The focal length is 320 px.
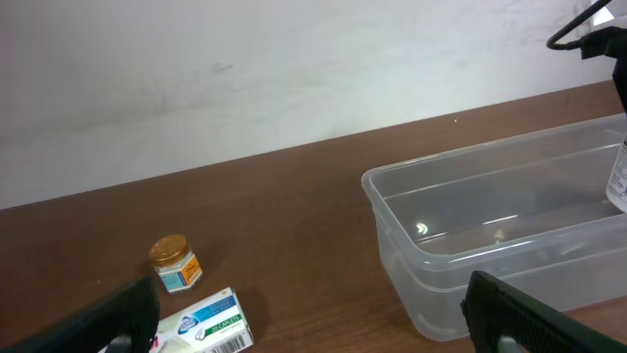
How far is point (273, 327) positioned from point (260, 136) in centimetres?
38.9

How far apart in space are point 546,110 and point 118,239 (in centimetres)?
76.3

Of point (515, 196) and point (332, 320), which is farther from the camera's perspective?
point (515, 196)

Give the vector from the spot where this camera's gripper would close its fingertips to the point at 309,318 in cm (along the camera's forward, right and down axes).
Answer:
(19.0, -0.4, 9.3)

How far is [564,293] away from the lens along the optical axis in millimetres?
238

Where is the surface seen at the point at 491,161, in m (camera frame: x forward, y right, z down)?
(0.317, 0.177, -0.016)

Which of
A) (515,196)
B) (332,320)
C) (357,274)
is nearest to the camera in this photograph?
(332,320)

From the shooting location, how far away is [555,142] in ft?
1.051

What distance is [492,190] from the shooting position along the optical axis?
0.334 m

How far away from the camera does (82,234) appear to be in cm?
46.0

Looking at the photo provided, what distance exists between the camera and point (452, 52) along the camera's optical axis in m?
0.601

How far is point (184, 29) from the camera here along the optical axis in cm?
50.0

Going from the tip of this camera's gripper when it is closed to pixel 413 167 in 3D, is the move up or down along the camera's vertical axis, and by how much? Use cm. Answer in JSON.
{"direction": "up", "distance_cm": 4.3}

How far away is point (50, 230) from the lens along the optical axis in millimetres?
484

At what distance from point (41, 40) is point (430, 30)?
63.1cm

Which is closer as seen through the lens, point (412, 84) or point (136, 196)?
point (136, 196)

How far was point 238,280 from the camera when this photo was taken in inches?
13.28

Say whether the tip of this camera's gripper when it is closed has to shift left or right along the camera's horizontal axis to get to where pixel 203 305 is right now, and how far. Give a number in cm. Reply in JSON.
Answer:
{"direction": "left", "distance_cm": 9.6}

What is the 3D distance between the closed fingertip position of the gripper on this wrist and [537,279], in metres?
0.205

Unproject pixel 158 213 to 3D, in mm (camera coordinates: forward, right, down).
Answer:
(483, -239, 55)

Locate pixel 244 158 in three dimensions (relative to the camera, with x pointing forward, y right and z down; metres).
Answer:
(0.613, -0.136, -0.037)

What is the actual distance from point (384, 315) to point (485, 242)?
0.461 feet

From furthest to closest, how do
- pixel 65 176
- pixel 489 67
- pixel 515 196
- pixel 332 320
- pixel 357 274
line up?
1. pixel 489 67
2. pixel 65 176
3. pixel 515 196
4. pixel 357 274
5. pixel 332 320

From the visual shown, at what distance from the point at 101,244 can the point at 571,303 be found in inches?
20.82

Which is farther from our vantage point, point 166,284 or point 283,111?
point 283,111

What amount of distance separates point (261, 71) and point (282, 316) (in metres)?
0.410

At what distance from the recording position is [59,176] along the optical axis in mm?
565
